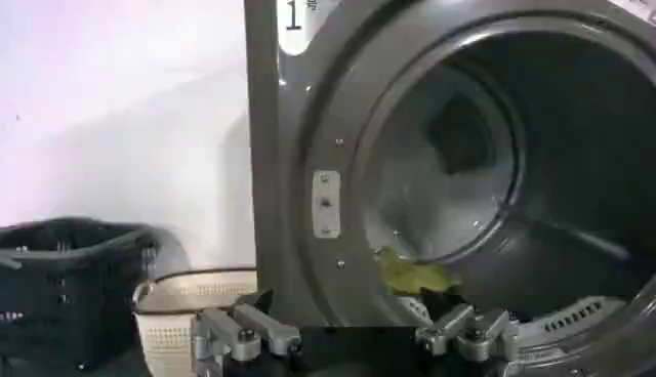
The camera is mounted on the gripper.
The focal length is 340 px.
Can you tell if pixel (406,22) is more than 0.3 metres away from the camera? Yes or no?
no
